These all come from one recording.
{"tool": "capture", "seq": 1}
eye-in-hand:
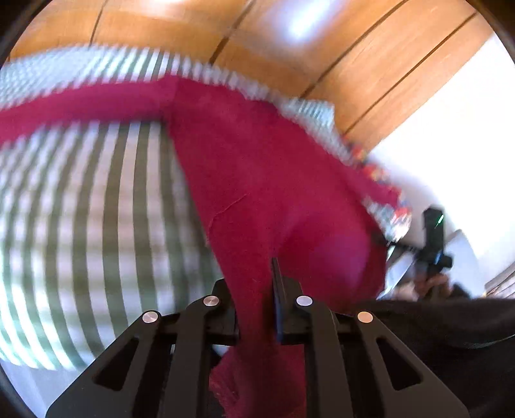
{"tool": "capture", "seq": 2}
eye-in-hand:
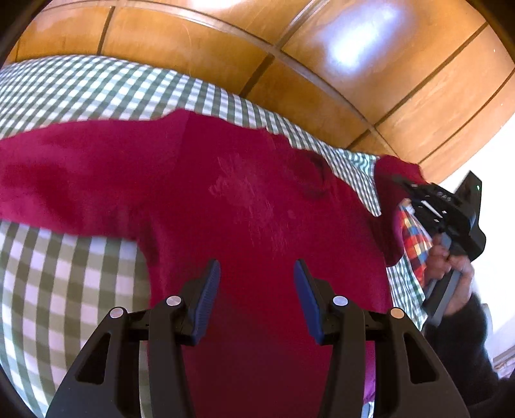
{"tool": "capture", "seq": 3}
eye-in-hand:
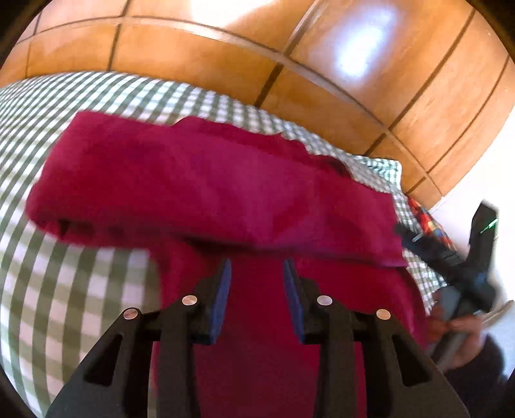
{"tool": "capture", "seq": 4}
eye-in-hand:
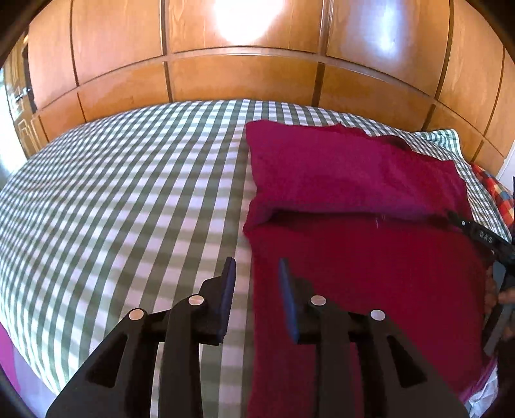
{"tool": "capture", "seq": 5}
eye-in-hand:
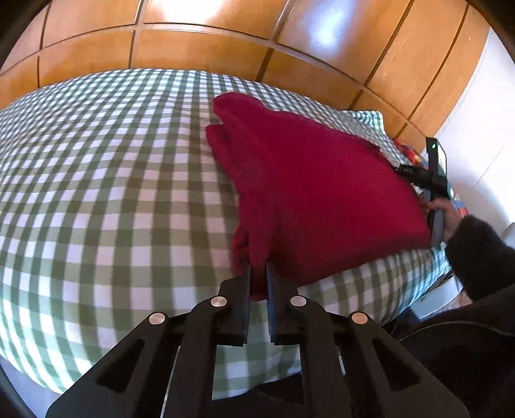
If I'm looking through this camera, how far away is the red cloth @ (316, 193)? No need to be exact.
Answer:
about 188 mm
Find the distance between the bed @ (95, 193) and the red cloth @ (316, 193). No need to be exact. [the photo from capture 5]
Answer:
about 200 mm
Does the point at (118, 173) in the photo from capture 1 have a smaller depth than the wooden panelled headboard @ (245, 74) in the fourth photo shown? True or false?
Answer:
true
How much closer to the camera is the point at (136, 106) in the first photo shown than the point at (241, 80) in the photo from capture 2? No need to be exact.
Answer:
169 mm
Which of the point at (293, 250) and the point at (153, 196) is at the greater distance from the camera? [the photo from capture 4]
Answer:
the point at (153, 196)
